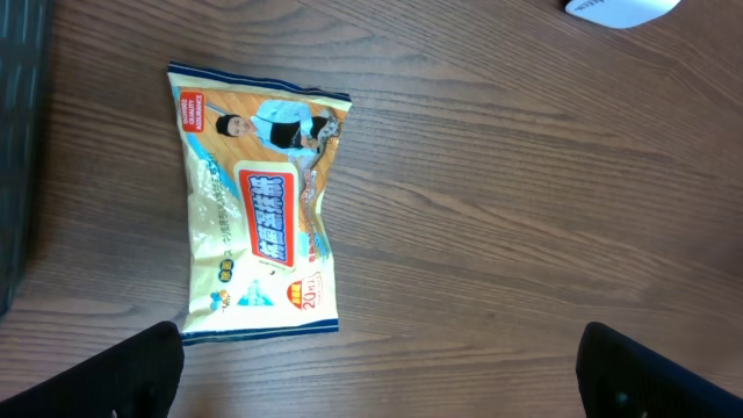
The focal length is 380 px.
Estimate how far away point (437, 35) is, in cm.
34.7
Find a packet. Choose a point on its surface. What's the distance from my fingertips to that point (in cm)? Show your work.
Where the fingertips would meet: at (369, 343), depth: about 9.5 cm
Packet: at (259, 125), depth: about 27.8 cm
Ahead = object depth - fingertip depth = 27.8 - 9.5 = 18.3 cm
Right of the fingertips: about -8.3 cm
Down from the fingertips: about -9.6 cm
Distance = sqrt(ahead^2 + right^2 + down^2) = sqrt(18.3^2 + (-8.3)^2 + (-9.6)^2) = 22.3 cm
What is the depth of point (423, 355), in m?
0.430
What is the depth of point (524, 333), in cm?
46.8
